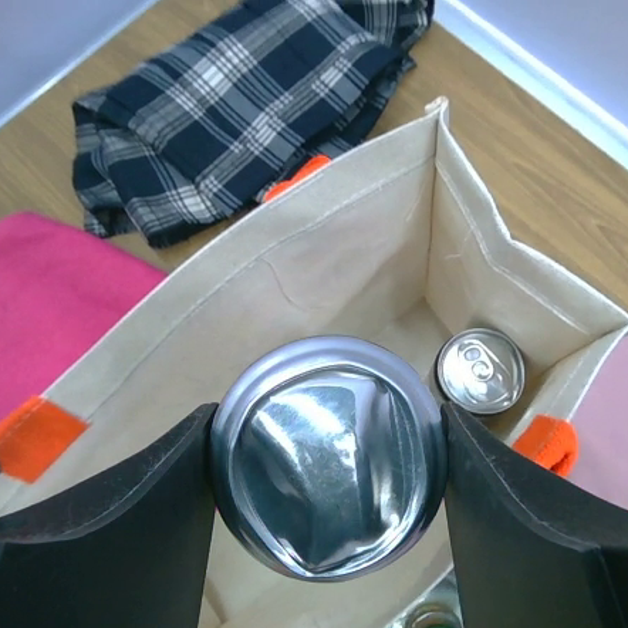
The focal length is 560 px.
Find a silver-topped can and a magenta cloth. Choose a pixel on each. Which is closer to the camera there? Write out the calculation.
Silver-topped can: at (479, 364), depth ~ 34.8 cm
Magenta cloth: at (30, 290), depth ~ 49.9 cm
Compare the depths: 34.8 < 49.9
Answer: silver-topped can
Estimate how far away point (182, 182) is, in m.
0.523
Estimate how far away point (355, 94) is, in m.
0.504
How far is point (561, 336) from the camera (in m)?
0.281
